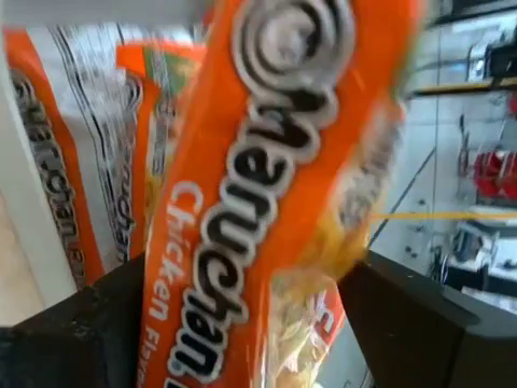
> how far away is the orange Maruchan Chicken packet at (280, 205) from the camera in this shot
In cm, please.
about 6.3 cm
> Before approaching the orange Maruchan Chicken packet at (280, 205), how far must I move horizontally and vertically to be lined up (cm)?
0.1 cm to the right; 3.2 cm up
